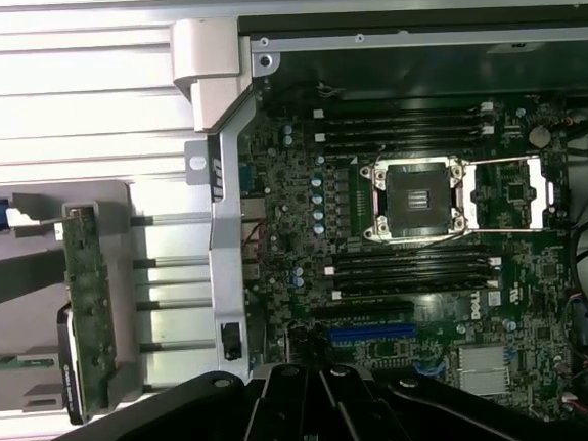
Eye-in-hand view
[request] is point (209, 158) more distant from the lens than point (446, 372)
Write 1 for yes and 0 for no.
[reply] 0
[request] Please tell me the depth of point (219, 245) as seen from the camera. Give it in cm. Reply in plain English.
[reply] Point (219, 245) appears at a camera distance of 21.0 centimeters.
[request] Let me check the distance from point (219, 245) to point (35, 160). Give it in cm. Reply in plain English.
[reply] In the real scene, point (219, 245) and point (35, 160) are separated by 26.3 centimeters, point to point.
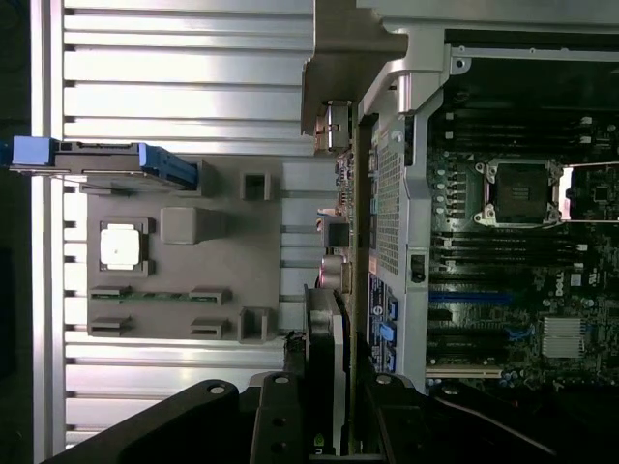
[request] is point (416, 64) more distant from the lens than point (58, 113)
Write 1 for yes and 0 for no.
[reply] 0
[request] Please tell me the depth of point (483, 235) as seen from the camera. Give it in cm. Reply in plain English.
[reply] Point (483, 235) appears at a camera distance of 41.7 centimeters.
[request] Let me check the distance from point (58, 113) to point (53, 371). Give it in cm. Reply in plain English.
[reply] In the real scene, point (58, 113) and point (53, 371) are separated by 29.9 centimeters, point to point.
